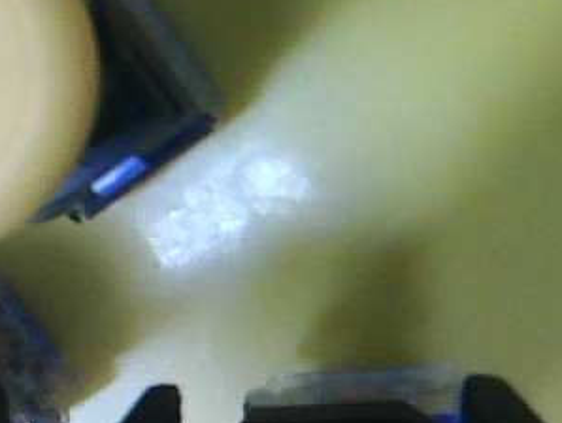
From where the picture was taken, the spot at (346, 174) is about 16.9 centimetres away.
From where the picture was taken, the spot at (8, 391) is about 15.5 centimetres away.
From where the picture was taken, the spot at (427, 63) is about 16.5 centimetres away.
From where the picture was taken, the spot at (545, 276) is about 16.7 centimetres away.
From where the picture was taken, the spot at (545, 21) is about 16.2 centimetres away.
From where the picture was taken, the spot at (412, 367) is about 17.1 centimetres away.
